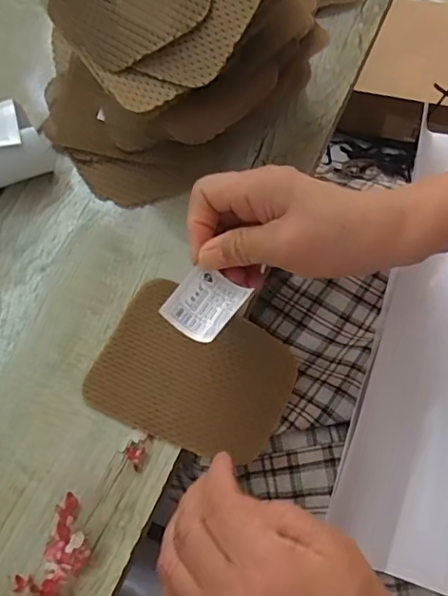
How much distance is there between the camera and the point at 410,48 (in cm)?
97.5

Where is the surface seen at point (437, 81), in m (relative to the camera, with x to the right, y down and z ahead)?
(0.398, -0.404, 0.960)

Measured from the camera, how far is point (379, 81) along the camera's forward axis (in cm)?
95.8

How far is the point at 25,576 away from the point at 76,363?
0.427 ft

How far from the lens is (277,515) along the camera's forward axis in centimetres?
26.1

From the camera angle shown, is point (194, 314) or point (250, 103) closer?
point (194, 314)

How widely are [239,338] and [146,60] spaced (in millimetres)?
185

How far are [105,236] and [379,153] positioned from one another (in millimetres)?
764

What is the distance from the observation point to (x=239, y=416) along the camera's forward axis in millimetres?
358

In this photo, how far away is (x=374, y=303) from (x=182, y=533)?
0.755 ft

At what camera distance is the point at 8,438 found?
373mm

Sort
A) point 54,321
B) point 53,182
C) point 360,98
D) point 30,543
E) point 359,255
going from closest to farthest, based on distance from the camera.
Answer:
1. point 359,255
2. point 30,543
3. point 54,321
4. point 53,182
5. point 360,98

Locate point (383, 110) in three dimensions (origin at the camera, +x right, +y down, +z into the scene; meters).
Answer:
(0.301, -0.351, 0.977)

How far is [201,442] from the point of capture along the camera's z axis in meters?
0.350

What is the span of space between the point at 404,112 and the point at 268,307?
0.715m

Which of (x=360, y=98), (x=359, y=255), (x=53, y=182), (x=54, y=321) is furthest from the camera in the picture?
(x=360, y=98)

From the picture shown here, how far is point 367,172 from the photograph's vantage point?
3.332 feet

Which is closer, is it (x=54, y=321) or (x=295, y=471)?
(x=295, y=471)

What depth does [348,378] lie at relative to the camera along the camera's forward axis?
37.5 cm

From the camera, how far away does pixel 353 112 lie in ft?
3.275

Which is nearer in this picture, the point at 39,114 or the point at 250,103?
the point at 250,103

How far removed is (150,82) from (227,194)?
92 millimetres

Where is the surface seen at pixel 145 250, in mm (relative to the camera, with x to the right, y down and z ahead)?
(-56, -35, 407)
